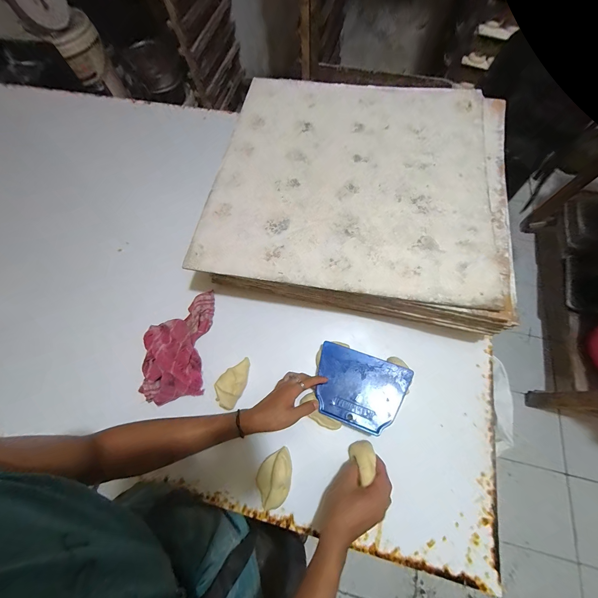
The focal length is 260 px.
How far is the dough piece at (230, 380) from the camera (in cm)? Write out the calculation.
Endpoints: (247, 357), (218, 405)
Real span ≈ 10.9 cm
Apparent span = √((247 − 218)² + (405 − 357)²) = 56 px
Distance = focal length × real span / apparent span = 260 × 10.9 / 56 = 50.6 cm
